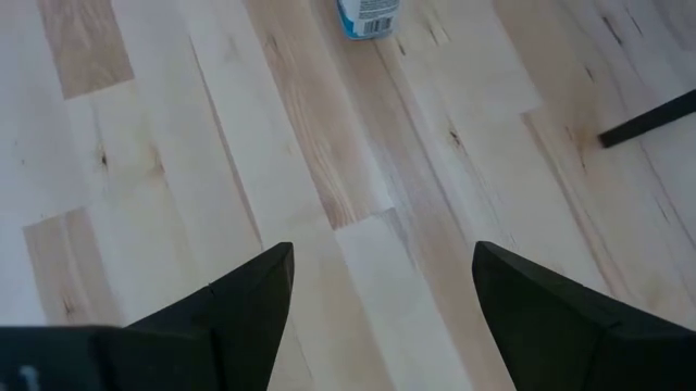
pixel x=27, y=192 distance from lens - 22.2 centimeters.
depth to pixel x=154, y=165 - 23.0 centimeters.
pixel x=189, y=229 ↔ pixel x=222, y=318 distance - 18.1 centimeters.
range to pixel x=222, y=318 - 6.2 centimeters.
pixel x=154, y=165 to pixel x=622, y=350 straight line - 25.0 centimeters.
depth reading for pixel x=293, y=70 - 24.9 centimeters.
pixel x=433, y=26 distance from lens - 26.1 centimeters.
